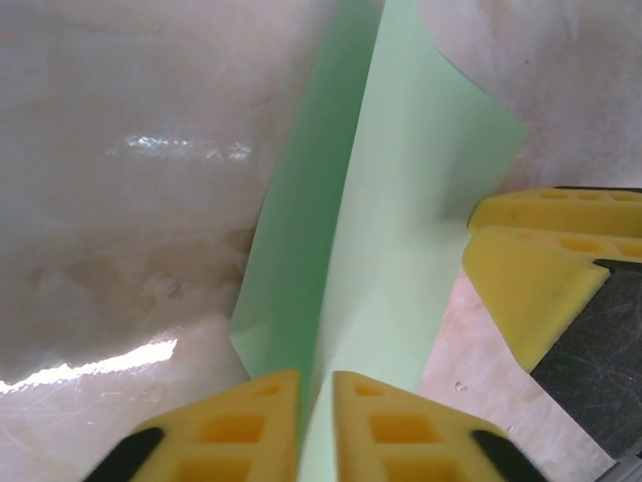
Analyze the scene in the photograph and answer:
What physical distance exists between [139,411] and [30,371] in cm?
3.0

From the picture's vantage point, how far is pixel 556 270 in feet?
0.294

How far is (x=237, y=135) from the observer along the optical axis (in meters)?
0.098

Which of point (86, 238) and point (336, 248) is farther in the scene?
point (336, 248)

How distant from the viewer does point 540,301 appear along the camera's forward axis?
9.3cm

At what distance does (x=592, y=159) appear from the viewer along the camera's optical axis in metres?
0.197

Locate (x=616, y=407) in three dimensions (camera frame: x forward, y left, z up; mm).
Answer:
(89, -69, -37)

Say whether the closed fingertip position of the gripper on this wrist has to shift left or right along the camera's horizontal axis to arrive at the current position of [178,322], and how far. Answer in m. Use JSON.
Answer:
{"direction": "left", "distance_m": 0.037}

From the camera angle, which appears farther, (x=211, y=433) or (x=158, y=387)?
(x=158, y=387)

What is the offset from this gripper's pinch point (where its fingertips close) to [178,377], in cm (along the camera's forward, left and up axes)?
(1.6, 3.9, -0.3)

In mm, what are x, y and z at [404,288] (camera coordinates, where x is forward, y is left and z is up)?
(148, -34, -17)

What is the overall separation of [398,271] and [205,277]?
2.79 inches

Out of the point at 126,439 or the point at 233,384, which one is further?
the point at 233,384

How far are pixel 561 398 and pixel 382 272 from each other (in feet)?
0.208

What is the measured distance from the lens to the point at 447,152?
13.9 centimetres

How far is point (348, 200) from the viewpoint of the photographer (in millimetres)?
121

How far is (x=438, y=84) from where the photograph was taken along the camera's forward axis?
12.8 centimetres

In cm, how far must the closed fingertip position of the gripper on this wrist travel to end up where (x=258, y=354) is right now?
3.2

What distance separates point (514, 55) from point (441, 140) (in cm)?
4.5

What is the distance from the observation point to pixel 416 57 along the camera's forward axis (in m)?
0.120

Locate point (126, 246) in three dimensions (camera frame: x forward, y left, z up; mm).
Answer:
(92, 44, 0)

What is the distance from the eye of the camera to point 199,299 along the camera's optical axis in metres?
0.106

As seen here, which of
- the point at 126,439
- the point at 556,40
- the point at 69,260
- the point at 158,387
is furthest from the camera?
the point at 556,40

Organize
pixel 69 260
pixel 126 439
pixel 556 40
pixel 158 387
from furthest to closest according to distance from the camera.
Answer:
pixel 556 40 > pixel 158 387 > pixel 69 260 > pixel 126 439

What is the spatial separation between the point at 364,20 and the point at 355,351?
0.107m

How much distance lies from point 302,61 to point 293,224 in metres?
0.043

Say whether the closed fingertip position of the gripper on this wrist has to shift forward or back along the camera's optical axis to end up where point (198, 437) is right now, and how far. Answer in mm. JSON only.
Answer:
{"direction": "back", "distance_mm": 31}
